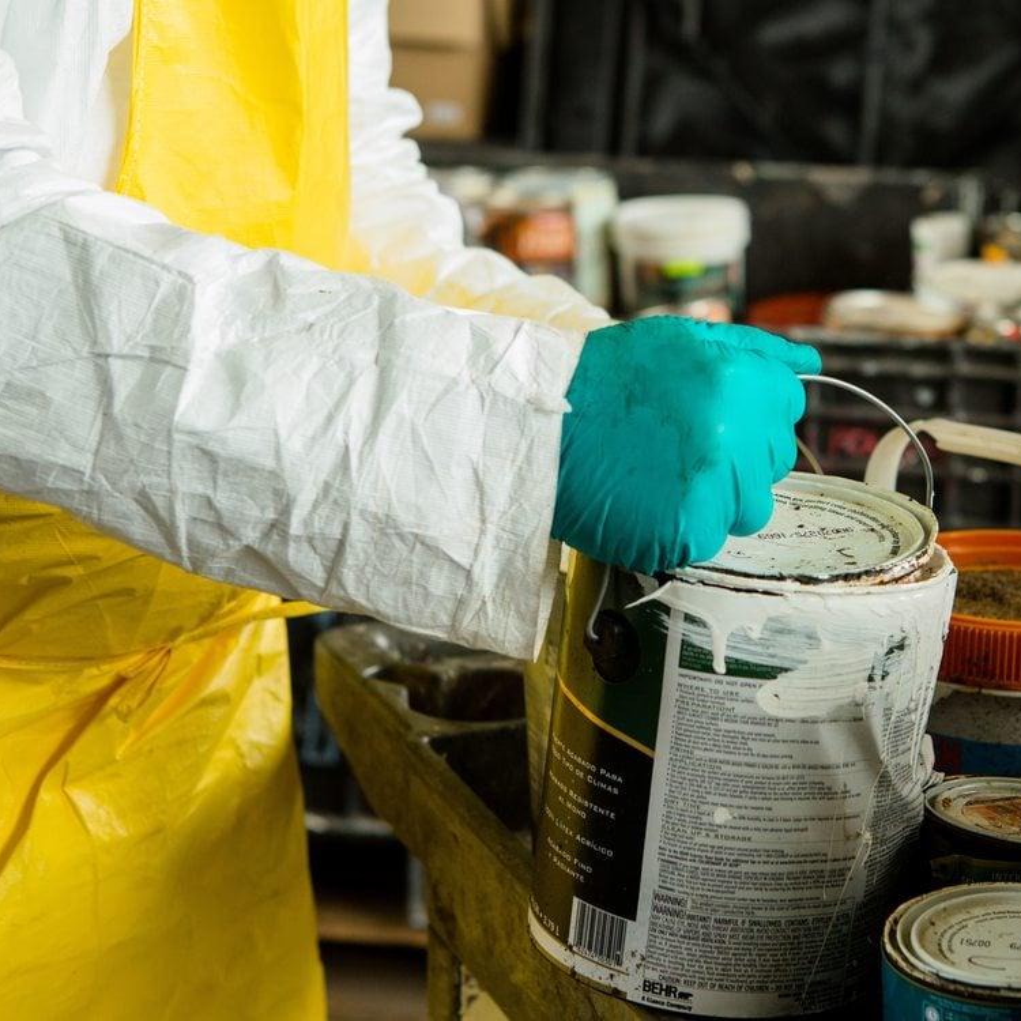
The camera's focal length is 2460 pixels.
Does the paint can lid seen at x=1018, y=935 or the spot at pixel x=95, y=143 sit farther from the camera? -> The spot at pixel x=95, y=143
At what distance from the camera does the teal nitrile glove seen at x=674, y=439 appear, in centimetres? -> 104.8 cm
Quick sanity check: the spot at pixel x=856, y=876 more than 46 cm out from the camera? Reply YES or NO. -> YES
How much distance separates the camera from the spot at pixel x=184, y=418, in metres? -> 1.053 m
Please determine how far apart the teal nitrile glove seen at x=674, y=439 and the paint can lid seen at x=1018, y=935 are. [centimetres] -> 25.2 cm
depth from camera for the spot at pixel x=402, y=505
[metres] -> 1.053 m
